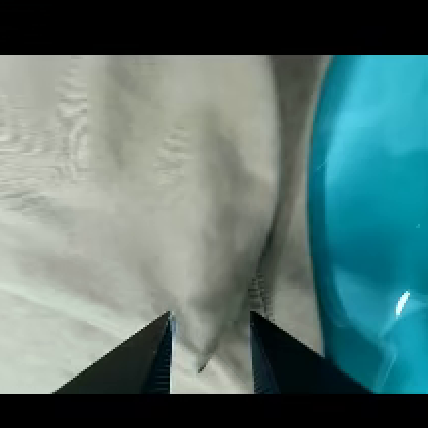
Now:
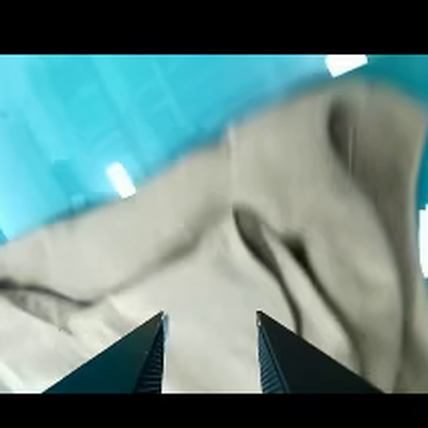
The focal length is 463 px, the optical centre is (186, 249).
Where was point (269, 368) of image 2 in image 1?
on the gripper
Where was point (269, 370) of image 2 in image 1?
on the gripper
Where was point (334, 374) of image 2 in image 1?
on the gripper
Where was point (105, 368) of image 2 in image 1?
on the gripper
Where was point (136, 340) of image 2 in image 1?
on the gripper
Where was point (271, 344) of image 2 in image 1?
on the gripper
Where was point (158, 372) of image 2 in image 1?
on the gripper
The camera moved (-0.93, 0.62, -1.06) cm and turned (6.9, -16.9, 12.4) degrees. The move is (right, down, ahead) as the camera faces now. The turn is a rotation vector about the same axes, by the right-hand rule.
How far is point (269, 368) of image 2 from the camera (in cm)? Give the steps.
In image 1: it moves with the camera, so can't triangulate
Estimated depth ≈ 17.2 cm
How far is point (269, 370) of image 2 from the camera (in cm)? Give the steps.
In image 1: it moves with the camera, so can't triangulate
Estimated depth ≈ 17.2 cm
